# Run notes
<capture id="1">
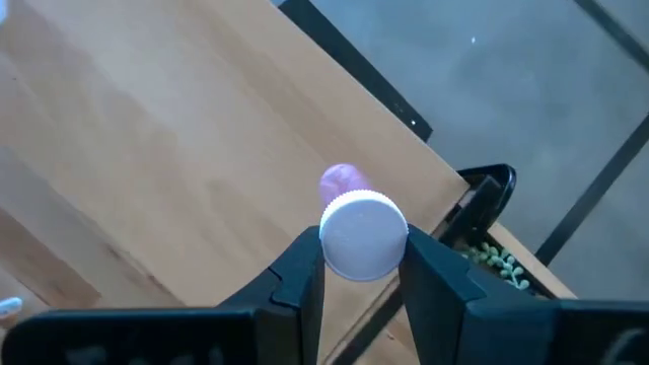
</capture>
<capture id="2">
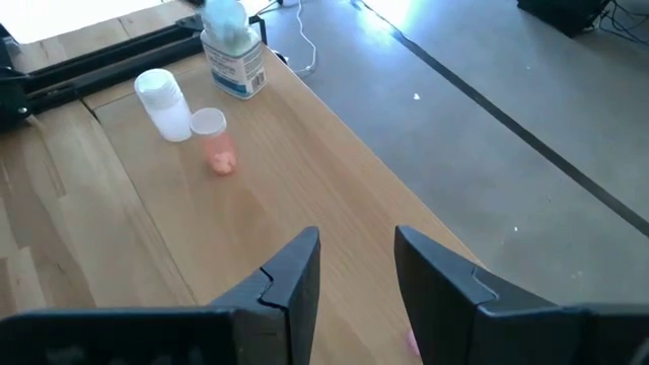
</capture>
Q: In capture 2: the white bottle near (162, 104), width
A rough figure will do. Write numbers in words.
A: thirty-three millimetres
